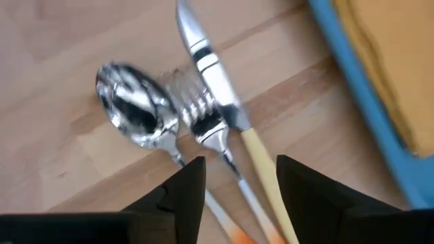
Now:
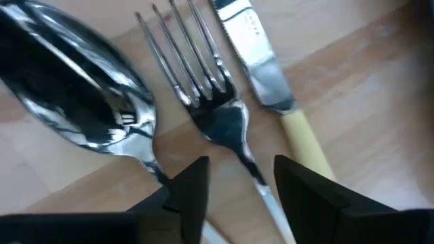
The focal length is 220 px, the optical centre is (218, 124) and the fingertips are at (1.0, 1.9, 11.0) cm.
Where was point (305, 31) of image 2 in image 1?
[263, 75]
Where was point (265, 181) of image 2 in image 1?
[241, 176]
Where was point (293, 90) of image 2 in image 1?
[251, 115]
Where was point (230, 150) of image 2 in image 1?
[217, 152]
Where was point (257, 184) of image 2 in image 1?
[236, 178]
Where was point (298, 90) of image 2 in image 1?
[262, 112]
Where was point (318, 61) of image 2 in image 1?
[273, 93]
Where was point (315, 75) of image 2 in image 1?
[272, 102]
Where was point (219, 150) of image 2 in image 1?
[210, 152]
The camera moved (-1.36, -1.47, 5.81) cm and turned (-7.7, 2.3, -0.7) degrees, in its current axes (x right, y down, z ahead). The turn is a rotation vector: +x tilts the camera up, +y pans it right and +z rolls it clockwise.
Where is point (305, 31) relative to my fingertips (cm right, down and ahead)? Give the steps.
Match in image 1: (263, 75)
Lens distortion: small
Without the rotation = (263, 75) rotated by (7.7, -2.3, 0.7) degrees = (256, 44)
Parallax in x = 256 − 305 = -49 px
Pixels from centre = 256 − 218 = 38 px
Depth = (focal length × move right − pixels from centre × move ahead) / parallax = (220 × (-1.36) − 38 × 5.81) / (-49) = (-299.2 − 220.78) / (-49) = -519.98 / (-49) = 10.6 cm
Right of the camera = (x − centre x) × depth / focal length = (305 − 218) × 10.6 / 220 = 4.2 cm
Down from the camera = (y − centre y) × depth / focal length = (31 − 124) × 10.6 / 220 = -4.5 cm
Offset = (right, down, depth) − fingertips = (4.2, -4.5, 10.6) − (1.0, 1.9, 11.0) = (3.2, -6.4, -0.4) cm
Is that point where the fingertips would close? no
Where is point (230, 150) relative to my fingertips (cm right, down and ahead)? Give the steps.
Match in image 1: (217, 152)
Lens distortion: small
Without the rotation = (217, 152) rotated by (7.7, -2.3, 0.7) degrees = (208, 122)
Parallax in y = 122 − 150 = -28 px
Pixels from centre = 122 − 124 = -2 px
Depth = (focal length × move down − pixels from centre × move ahead) / parallax = (220 × (-1.47) − (-2) × 5.81) / (-28) = (-323.4 − (-11.62)) / (-28) = -311.78 / (-28) = 11.1 cm
Right of the camera = (x − centre x) × depth / focal length = (230 − 218) × 11.1 / 220 = 0.6 cm
Down from the camera = (y − centre y) × depth / focal length = (150 − 124) × 11.1 / 220 = 1.3 cm
Offset = (right, down, depth) − fingertips = (0.6, 1.3, 11.1) − (1.0, 1.9, 11.0) = (-0.4, -0.6, 0.1) cm
Is that point where the fingertips would close? yes
